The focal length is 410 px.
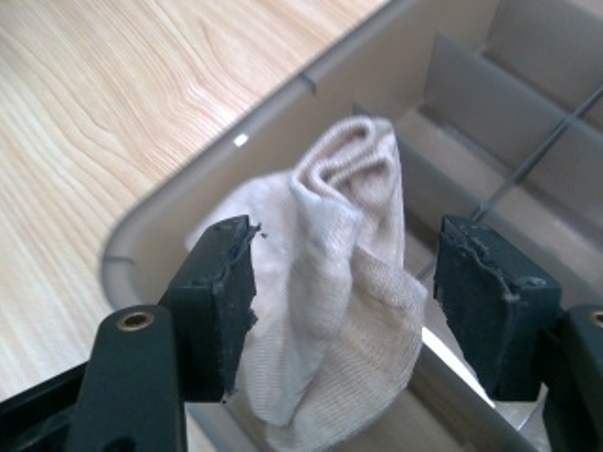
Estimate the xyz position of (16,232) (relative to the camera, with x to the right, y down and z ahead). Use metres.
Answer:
(-0.162, 0.004, 0.236)

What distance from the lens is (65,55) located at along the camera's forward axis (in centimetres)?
28.3

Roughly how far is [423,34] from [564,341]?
167 millimetres

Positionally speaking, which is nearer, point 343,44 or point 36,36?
point 343,44

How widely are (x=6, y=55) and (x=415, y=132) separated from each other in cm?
28.3

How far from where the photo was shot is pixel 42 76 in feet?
0.911

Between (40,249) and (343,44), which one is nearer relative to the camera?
(343,44)

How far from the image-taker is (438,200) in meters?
0.187

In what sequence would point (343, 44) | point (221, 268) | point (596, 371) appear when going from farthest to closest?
1. point (343, 44)
2. point (221, 268)
3. point (596, 371)

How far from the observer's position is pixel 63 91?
271 mm

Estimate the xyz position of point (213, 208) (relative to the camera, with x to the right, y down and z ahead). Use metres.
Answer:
(-0.034, -0.007, 0.159)

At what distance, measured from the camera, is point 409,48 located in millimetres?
190

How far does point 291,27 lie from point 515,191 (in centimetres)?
17.7

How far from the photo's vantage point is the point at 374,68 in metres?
0.180

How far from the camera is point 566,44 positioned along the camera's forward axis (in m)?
0.216

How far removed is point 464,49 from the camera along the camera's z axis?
7.67 inches

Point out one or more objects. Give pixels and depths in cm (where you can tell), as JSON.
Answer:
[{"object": "grey divided tray", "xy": [196, 189], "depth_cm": 14.7}, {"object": "beige sock", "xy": [338, 283]}]

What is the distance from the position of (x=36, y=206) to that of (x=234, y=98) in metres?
0.132
